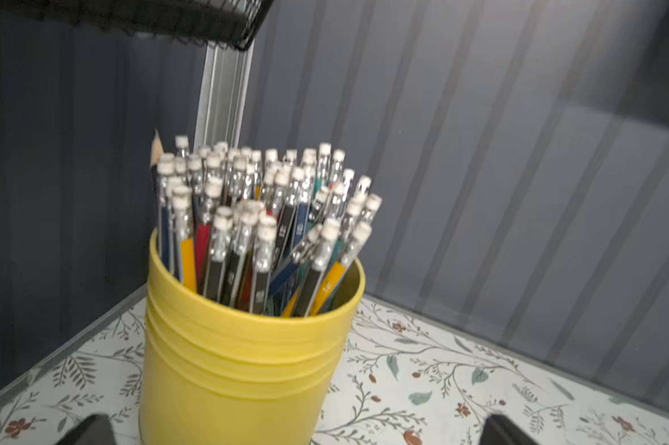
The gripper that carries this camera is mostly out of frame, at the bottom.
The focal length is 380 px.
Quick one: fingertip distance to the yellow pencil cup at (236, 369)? roughly 0.077 m
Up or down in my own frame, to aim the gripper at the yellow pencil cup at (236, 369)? down
